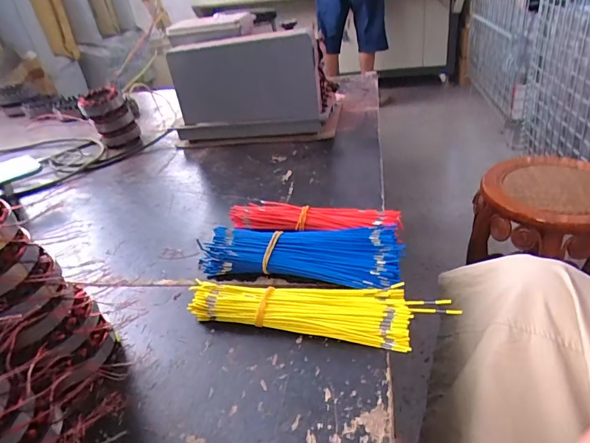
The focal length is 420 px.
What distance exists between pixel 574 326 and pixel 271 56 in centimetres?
74.6

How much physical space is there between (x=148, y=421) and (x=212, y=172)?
0.498 metres

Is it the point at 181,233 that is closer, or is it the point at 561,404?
the point at 561,404

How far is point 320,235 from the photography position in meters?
0.527

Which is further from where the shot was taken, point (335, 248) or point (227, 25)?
point (227, 25)

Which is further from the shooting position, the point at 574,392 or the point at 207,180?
the point at 207,180

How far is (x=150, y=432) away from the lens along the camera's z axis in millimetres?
377

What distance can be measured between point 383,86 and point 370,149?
1.923 meters

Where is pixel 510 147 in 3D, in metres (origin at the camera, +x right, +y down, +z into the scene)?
(0.987, -0.337, 1.851)

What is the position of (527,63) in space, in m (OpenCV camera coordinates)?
(0.945, -0.644, 1.642)

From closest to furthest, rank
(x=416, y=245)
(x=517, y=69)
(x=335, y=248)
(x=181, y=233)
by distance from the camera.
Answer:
(x=335, y=248), (x=181, y=233), (x=416, y=245), (x=517, y=69)

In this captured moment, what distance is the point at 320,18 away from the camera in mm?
2547

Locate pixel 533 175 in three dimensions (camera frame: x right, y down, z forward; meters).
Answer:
(0.570, -0.111, 0.966)

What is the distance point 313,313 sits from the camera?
0.435 metres

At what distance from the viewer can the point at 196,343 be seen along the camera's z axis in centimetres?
45.0

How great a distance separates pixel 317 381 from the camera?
386mm

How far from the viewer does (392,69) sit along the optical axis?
252.3 cm

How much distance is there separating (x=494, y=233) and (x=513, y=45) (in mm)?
1243

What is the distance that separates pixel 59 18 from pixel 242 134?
161.4cm

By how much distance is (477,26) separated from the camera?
2.290m

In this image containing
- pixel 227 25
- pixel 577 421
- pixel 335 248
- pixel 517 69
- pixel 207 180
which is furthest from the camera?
pixel 517 69

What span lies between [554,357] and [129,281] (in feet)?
1.648

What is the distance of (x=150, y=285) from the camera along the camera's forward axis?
1.766ft
